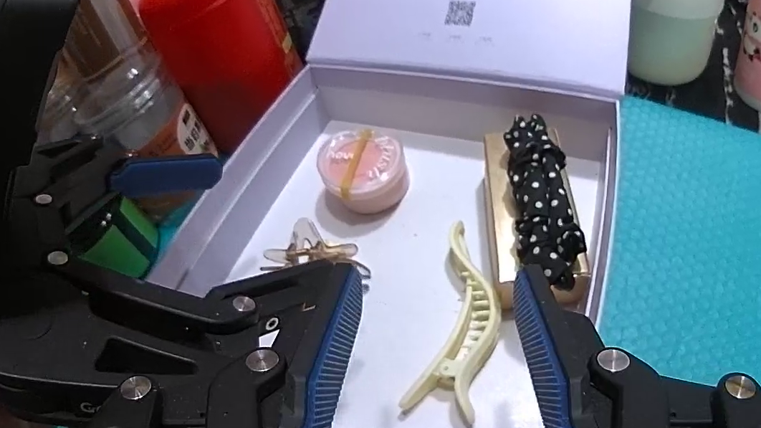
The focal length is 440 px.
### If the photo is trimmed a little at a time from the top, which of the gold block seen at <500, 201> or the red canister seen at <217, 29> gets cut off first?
the red canister

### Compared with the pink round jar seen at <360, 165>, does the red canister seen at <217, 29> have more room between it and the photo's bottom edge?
yes

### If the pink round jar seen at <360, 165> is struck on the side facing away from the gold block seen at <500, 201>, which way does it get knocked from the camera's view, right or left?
right

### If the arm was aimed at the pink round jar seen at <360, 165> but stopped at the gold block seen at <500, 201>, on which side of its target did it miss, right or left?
right

